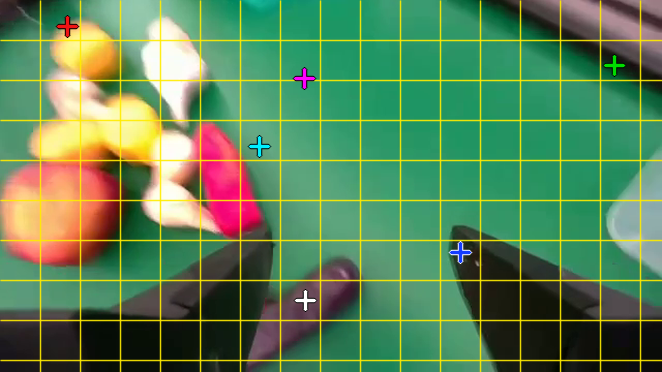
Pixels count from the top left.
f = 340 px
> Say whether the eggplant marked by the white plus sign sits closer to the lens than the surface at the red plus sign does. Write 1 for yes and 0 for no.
1
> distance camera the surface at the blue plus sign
10.1 centimeters.
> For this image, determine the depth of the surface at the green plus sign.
31.2 centimeters.
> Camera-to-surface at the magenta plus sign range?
36.0 centimeters.
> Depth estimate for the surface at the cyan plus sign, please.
33.3 centimeters.
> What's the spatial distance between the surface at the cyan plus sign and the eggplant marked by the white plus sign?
16.4 centimeters.
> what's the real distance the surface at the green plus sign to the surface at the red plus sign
66.3 centimeters.
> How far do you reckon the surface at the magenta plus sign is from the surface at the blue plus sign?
30.0 centimeters.
